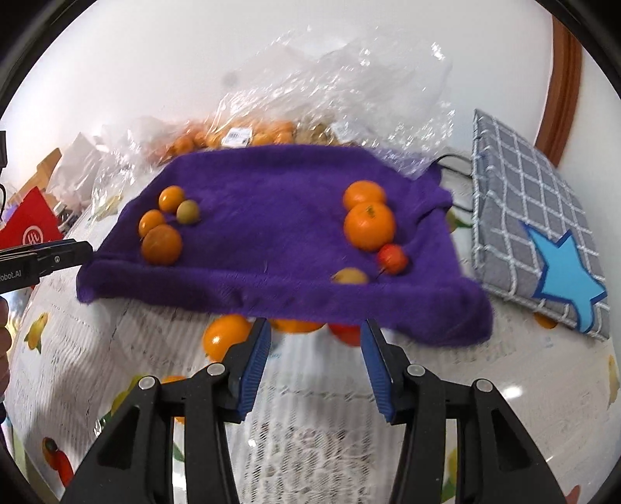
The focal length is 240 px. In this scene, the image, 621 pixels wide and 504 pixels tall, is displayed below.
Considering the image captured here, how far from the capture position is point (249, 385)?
7.7 centimetres

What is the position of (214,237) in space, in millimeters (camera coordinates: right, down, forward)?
(-97, -25, 218)

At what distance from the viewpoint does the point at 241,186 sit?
274mm

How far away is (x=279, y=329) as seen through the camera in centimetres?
16.5

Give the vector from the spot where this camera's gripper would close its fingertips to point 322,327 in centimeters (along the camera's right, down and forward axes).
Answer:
(0.4, 0.9, 3.7)

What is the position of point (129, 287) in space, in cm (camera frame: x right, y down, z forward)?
(-16.6, 2.1, 16.7)

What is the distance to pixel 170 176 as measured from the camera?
0.888 feet

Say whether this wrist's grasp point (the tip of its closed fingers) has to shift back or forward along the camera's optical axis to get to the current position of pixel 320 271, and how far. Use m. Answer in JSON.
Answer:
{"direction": "forward", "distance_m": 0.060}

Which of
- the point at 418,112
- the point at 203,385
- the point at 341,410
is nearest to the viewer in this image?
the point at 203,385

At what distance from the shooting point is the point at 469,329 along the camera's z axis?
0.139 meters

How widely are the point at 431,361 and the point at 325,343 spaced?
0.249ft

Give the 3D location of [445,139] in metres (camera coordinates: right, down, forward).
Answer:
(0.146, -0.139, 0.213)

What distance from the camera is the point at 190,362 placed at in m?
0.146

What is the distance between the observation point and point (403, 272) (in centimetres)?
18.3

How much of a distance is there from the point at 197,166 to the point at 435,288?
0.319m

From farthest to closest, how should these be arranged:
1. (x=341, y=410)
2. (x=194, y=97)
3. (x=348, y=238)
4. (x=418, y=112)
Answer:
(x=194, y=97)
(x=418, y=112)
(x=348, y=238)
(x=341, y=410)

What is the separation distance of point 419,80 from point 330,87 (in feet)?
0.494

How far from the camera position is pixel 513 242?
0.184m

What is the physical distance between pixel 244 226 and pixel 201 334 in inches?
4.41

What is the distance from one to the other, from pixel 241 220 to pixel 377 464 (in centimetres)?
23.7

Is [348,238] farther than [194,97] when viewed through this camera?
No

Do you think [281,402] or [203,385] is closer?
[203,385]

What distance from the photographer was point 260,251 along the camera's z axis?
0.673 ft

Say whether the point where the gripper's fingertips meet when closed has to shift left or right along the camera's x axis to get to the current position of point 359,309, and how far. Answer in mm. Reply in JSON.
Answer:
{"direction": "right", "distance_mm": 28}

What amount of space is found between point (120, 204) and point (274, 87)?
1.067 ft

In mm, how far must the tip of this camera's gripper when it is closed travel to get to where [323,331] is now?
37

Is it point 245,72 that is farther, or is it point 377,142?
point 245,72
